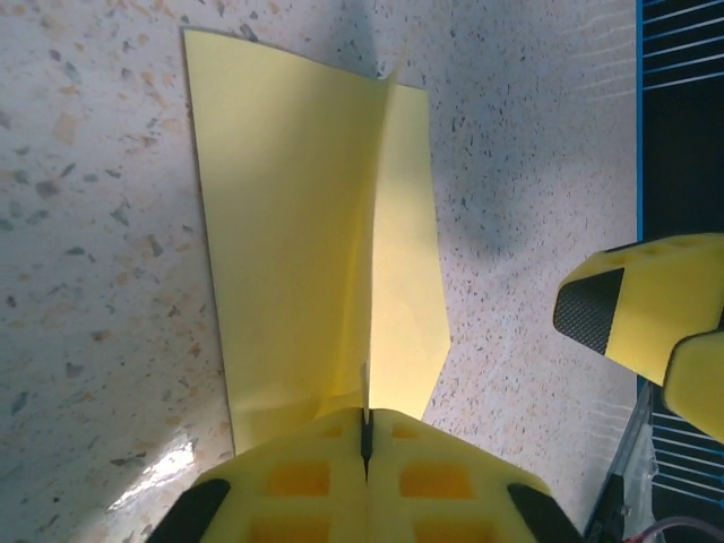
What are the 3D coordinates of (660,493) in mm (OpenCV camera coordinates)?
(419, 313, 612)

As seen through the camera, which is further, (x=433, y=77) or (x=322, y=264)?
(x=433, y=77)

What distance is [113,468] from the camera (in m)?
0.086

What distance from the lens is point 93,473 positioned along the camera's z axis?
8.3 centimetres

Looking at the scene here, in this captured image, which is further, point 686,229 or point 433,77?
point 686,229

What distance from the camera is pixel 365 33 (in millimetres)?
137

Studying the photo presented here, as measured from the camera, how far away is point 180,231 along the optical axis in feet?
0.311

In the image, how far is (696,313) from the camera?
0.455 ft

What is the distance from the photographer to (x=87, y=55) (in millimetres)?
80

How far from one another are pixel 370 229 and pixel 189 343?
68 millimetres

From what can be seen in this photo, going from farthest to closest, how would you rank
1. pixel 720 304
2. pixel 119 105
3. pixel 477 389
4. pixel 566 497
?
pixel 566 497 > pixel 477 389 > pixel 720 304 > pixel 119 105

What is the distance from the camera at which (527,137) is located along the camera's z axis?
239mm

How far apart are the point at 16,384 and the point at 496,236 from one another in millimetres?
189

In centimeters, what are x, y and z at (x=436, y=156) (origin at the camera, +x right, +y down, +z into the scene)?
(2.9, -4.4, 17.0)

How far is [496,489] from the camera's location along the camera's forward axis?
6.1 cm

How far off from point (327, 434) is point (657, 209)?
605 mm

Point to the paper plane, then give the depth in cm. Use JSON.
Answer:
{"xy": [306, 226], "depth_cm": 12.2}

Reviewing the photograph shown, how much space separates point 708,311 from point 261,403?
5.52 inches
